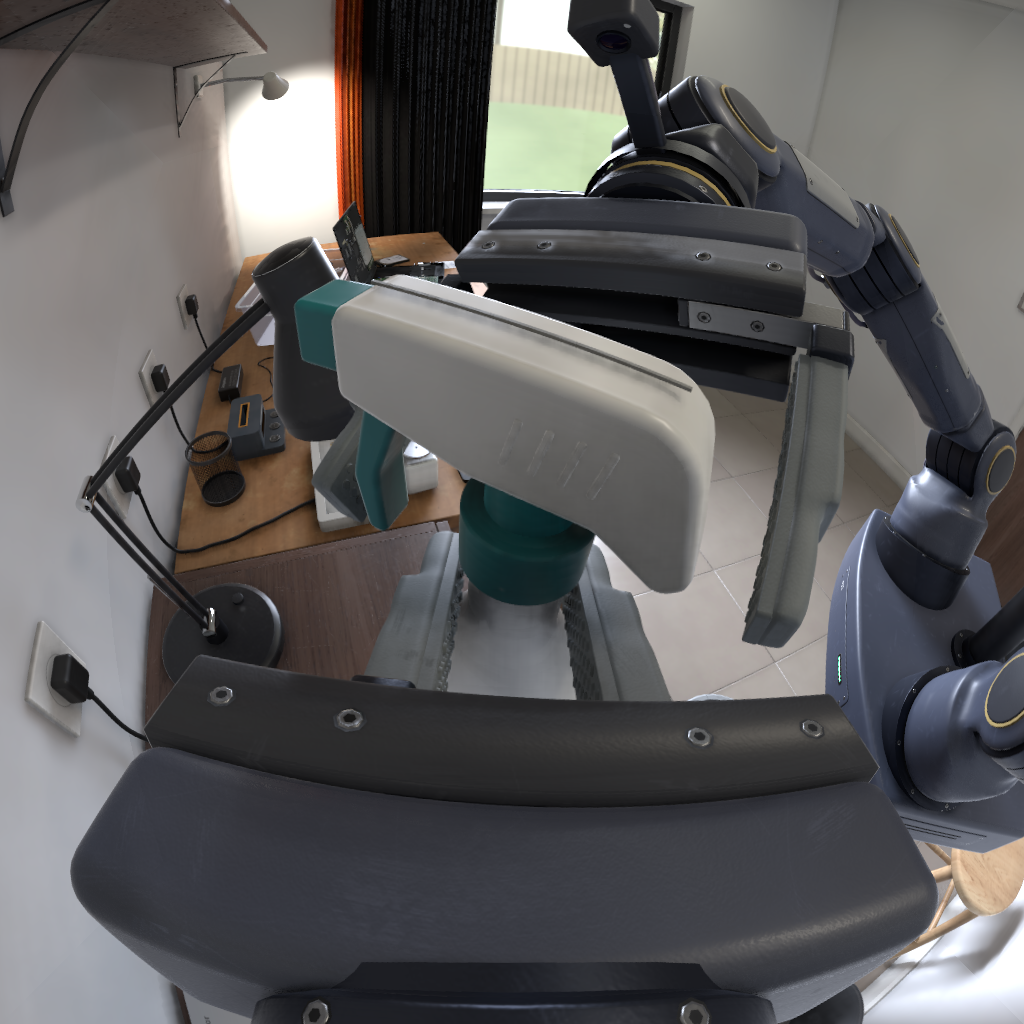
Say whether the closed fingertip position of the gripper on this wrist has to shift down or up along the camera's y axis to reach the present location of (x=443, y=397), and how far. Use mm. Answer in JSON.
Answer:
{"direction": "up", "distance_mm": 38}

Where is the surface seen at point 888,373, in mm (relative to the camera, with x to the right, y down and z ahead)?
(1963, -722, 2127)

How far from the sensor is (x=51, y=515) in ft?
1.264

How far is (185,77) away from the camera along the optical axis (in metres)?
0.785

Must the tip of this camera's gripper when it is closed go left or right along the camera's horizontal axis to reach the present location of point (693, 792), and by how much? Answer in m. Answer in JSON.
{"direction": "right", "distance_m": 0.023}

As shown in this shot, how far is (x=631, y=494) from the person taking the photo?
90 mm

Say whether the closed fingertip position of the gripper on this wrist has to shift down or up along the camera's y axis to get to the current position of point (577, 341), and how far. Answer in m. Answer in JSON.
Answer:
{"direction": "up", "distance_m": 0.048}

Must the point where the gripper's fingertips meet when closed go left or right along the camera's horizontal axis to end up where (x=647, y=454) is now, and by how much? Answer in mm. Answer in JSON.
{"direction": "right", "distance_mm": 22}

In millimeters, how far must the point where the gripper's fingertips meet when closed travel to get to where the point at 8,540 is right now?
470

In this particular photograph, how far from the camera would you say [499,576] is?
115mm

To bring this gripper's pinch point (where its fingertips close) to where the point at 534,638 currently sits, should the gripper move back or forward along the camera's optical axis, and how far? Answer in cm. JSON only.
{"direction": "back", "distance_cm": 2.1}

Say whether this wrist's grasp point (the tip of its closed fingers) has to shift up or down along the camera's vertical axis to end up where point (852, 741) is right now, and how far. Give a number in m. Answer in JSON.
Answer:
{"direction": "down", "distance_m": 0.020}

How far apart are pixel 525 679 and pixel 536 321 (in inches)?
4.06

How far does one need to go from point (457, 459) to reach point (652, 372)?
0.137 feet

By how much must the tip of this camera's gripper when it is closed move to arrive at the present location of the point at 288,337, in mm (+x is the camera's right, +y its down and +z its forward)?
(-157, -139, 160)

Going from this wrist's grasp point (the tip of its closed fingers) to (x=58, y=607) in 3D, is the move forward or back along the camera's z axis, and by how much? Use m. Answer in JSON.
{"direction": "forward", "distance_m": 0.207}

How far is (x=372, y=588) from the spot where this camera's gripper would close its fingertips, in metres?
0.526

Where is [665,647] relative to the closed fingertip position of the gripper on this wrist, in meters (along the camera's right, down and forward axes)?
(0.471, 0.399, 1.338)

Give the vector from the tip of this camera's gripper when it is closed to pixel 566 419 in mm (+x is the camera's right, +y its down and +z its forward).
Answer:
(8, -32, -78)

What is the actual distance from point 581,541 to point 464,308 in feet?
0.182
